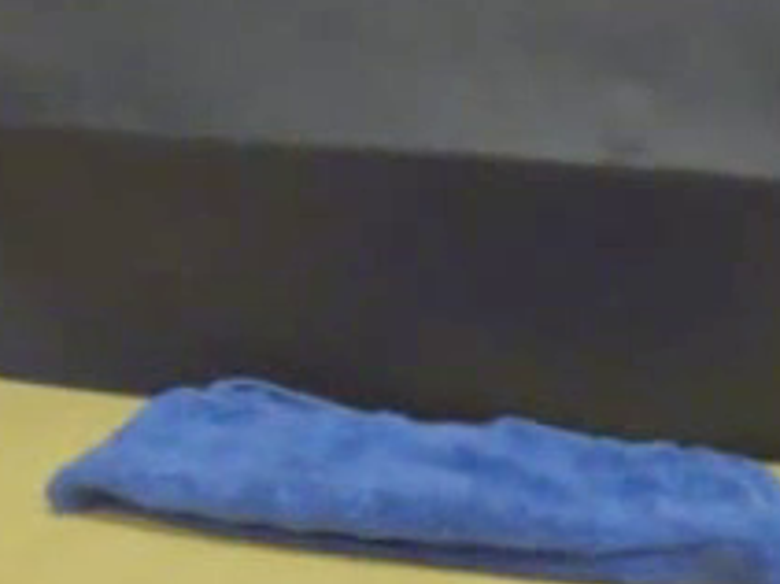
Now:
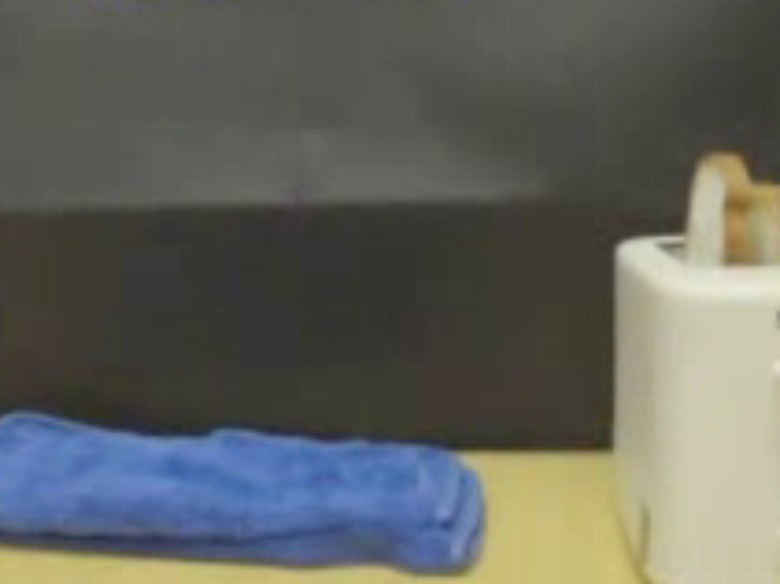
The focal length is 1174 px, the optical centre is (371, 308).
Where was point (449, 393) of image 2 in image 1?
[753, 394]
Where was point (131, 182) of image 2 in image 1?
[404, 123]
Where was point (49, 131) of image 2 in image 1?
[306, 55]
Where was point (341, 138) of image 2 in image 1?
[666, 96]
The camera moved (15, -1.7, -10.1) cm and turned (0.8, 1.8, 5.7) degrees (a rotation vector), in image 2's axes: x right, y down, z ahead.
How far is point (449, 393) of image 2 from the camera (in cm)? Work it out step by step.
Same point in image 1: (753, 394)
Lens distortion: too large to triangulate
Depth ≈ 75.3 cm
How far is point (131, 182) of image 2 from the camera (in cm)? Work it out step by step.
Same point in image 1: (404, 123)
Lens distortion: too large to triangulate
Depth ≈ 78.9 cm
